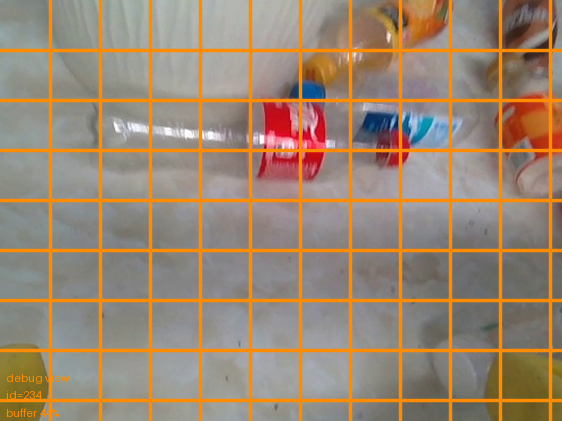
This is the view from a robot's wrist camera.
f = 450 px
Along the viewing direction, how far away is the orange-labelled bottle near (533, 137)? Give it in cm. 39.3 cm.
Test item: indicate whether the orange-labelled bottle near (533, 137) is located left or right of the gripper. Right.
